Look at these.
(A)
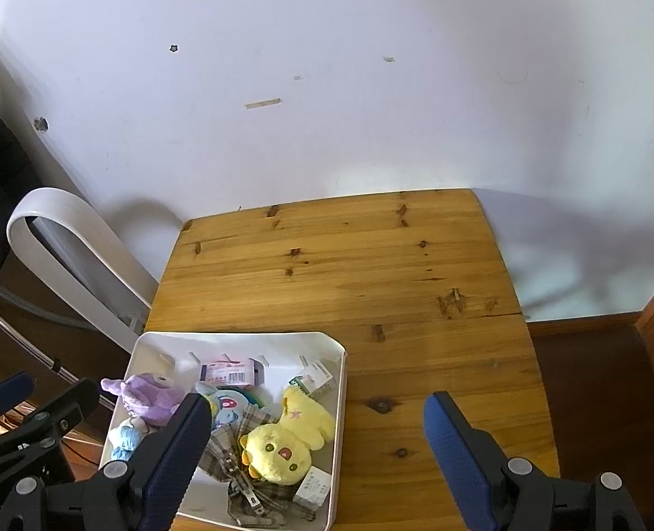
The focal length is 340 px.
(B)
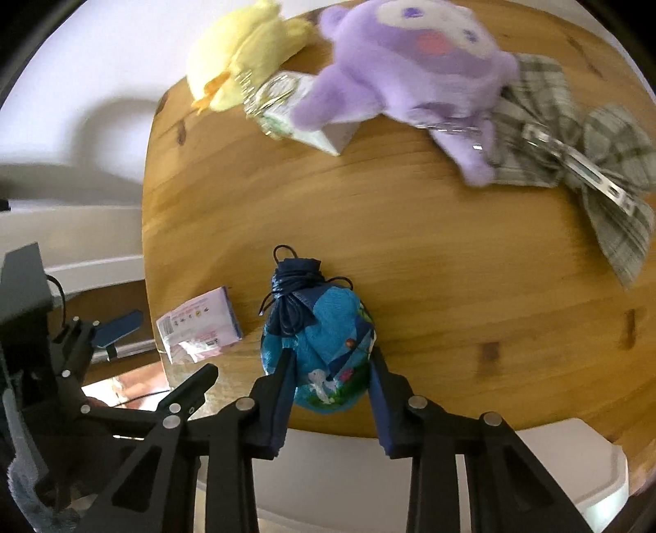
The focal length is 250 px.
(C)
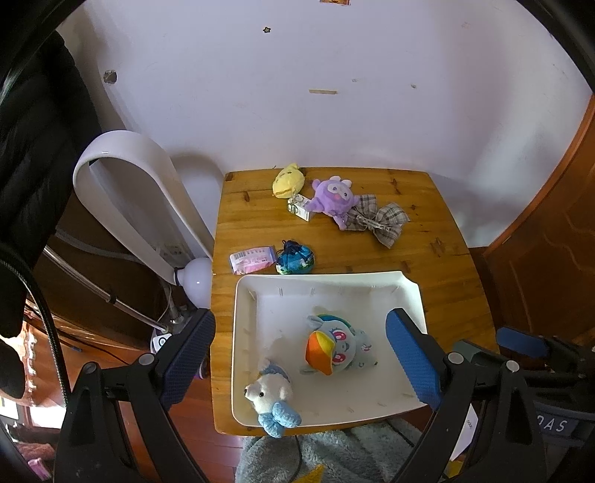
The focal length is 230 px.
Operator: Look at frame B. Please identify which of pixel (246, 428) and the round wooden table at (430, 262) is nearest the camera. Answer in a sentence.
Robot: Comparing pixel (246, 428) with the round wooden table at (430, 262), the nearer to the camera is pixel (246, 428).
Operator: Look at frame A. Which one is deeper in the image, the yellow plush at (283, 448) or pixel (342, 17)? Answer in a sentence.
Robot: Of pixel (342, 17) and the yellow plush at (283, 448), the more remote from the camera is pixel (342, 17).
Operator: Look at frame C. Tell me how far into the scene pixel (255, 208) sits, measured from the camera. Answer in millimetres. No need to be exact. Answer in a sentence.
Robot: Relative to the camera, pixel (255, 208) sits at a depth of 516 millimeters.
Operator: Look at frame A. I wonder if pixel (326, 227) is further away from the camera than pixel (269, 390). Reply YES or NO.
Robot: YES
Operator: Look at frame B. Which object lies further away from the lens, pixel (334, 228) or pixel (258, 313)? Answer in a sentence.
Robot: Comparing pixel (334, 228) with pixel (258, 313), the object at greater depth is pixel (258, 313).
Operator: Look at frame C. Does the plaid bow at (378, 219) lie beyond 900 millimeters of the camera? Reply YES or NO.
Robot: NO
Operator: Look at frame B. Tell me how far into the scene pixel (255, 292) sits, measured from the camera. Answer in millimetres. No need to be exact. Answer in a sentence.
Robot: The distance from the camera to pixel (255, 292) is 192 millimeters.
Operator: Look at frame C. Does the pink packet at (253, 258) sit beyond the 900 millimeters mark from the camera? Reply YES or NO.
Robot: NO
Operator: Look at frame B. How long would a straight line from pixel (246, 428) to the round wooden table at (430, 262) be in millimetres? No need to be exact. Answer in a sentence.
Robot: Measured in 3D, the distance from pixel (246, 428) to the round wooden table at (430, 262) is 129 millimeters.
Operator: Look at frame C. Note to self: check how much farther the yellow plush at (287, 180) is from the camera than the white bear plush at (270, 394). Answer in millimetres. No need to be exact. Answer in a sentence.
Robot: Along the viewing axis, the yellow plush at (287, 180) lies beyond the white bear plush at (270, 394) by 232 millimeters.
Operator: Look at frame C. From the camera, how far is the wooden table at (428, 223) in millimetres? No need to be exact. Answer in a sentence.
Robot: The distance between the lens and the wooden table at (428, 223) is 511 millimeters.
